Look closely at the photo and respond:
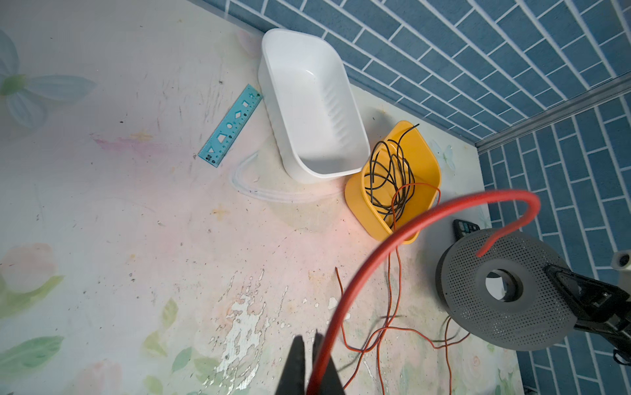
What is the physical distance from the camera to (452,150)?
692 millimetres

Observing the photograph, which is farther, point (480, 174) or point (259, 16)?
point (480, 174)

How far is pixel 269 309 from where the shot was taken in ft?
1.082

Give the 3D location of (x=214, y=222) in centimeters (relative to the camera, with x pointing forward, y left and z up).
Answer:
(31.8, 13.4, -0.9)

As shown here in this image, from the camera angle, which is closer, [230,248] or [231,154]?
[230,248]

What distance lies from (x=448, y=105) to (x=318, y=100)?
0.436m

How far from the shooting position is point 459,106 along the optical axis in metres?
0.647

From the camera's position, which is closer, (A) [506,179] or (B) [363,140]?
(B) [363,140]

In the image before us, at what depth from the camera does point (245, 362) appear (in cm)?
30.1

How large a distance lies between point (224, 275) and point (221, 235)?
0.174ft

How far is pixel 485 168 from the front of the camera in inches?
31.87

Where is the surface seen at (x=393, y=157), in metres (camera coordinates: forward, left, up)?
(0.521, -0.205, 0.128)

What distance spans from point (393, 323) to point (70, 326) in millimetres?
477

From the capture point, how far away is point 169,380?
0.852 feet

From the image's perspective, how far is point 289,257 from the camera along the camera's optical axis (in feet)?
1.186

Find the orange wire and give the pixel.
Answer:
(341, 308)

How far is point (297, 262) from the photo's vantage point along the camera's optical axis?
0.366m

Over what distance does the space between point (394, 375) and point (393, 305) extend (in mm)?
114
